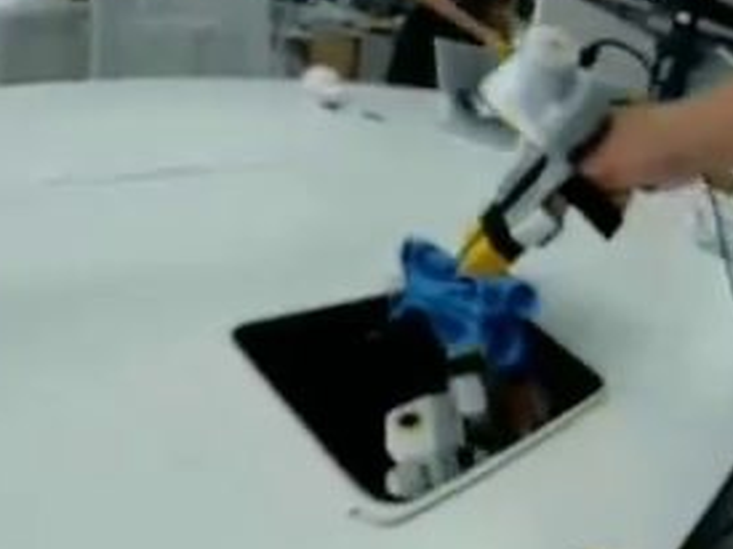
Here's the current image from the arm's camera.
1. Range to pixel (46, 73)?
Maybe 147.0 cm.
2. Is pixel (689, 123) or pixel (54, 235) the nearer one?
Should be pixel (689, 123).
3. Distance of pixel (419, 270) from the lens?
About 44.0 cm from the camera.
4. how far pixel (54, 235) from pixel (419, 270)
Straight line: 29.4 cm.
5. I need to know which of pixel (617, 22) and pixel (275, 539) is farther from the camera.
Farther: pixel (617, 22)
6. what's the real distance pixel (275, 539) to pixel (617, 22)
I get 158.6 cm.
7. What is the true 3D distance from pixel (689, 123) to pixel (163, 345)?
Best guess: 38.0 cm.
